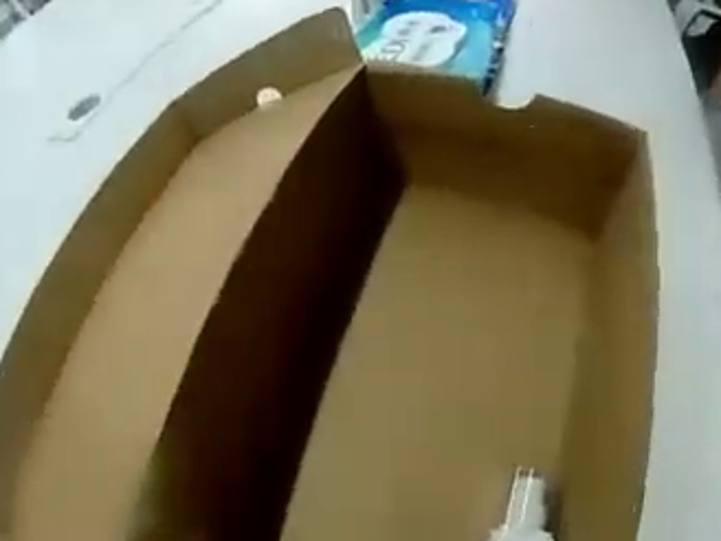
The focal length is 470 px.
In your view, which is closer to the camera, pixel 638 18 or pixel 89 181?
pixel 89 181

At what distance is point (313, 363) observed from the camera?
0.230 m

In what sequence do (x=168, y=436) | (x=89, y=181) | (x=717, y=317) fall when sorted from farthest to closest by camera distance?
(x=89, y=181), (x=717, y=317), (x=168, y=436)

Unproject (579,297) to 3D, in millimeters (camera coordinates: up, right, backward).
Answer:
(-13, 124, -243)

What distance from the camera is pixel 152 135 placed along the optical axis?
29.3cm

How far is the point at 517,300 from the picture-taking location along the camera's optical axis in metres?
0.245

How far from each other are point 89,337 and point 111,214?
80 millimetres

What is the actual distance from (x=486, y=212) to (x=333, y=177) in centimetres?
10.7

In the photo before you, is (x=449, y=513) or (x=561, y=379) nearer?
(x=449, y=513)

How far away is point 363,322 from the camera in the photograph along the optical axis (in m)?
0.245

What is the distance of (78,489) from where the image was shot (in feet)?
0.491

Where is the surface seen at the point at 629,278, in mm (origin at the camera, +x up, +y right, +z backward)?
(0, 117, -179)

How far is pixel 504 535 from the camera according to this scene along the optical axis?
15.8 centimetres

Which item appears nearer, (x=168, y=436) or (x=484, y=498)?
(x=168, y=436)

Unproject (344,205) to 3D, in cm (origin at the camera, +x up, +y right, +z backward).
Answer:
(3.4, -0.9, -24.1)

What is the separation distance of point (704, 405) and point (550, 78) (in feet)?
0.995

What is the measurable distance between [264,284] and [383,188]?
124 millimetres

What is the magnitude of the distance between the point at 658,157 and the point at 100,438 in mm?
407

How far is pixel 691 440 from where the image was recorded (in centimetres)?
19.3

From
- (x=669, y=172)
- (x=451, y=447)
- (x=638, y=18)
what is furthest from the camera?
(x=638, y=18)

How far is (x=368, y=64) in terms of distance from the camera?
0.229 metres

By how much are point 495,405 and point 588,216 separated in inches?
5.20

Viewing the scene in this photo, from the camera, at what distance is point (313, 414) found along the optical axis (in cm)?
22.0
